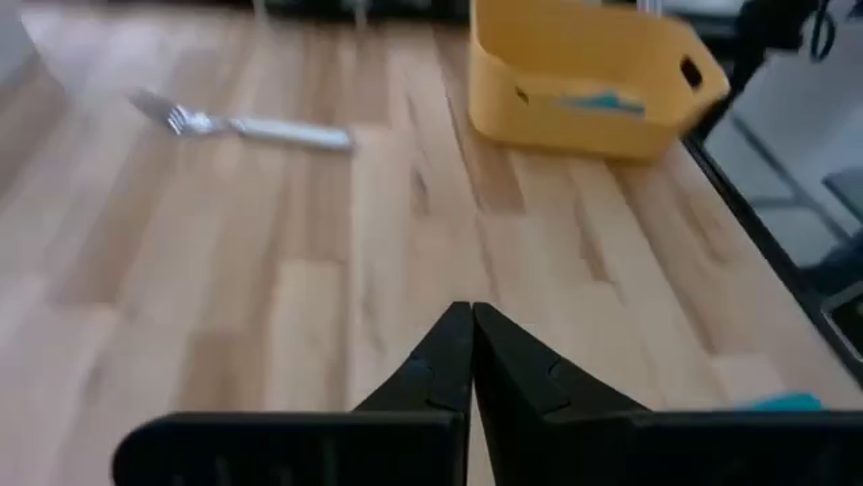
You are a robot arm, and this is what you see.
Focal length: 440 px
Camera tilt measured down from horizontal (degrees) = 50
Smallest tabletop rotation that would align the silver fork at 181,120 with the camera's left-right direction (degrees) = 11
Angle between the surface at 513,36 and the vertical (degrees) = 1
